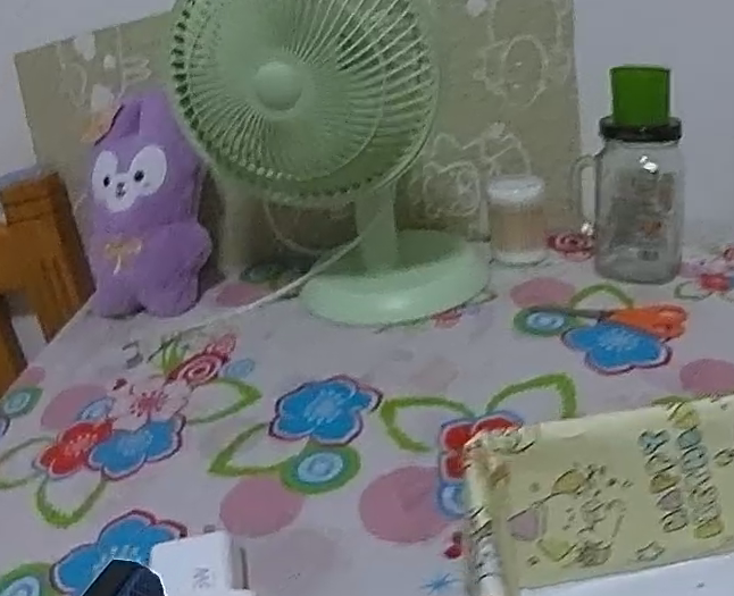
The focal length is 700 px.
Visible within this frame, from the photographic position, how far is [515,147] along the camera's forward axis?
0.685 metres

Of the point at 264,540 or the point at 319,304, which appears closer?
the point at 264,540

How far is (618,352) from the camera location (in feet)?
1.591

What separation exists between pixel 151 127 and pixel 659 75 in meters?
0.471

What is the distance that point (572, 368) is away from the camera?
1.555 ft

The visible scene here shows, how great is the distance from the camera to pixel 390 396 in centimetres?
47.9

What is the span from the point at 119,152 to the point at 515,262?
0.403 m

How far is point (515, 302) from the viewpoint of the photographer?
0.582 metres

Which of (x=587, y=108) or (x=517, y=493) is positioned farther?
(x=587, y=108)

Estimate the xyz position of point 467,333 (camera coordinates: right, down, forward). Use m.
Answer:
(0.078, 0.027, 0.543)

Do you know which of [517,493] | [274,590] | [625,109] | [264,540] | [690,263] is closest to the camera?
[517,493]

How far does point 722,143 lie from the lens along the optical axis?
0.653 meters

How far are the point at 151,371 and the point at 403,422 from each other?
24.0 cm

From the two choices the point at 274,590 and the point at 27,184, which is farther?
the point at 27,184

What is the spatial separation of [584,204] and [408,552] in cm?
47.3

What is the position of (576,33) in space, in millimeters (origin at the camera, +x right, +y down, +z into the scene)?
(197, -263, 630)

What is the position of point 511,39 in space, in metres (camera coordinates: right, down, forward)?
(0.134, -0.255, 0.640)

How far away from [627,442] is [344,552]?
164 mm

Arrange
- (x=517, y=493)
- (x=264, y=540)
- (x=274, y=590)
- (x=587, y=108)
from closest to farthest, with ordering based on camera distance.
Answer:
(x=517, y=493), (x=274, y=590), (x=264, y=540), (x=587, y=108)

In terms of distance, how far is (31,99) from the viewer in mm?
706

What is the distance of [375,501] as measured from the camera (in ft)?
1.255

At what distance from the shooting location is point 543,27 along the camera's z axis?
0.632 meters

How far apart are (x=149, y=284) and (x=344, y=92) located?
0.987 feet
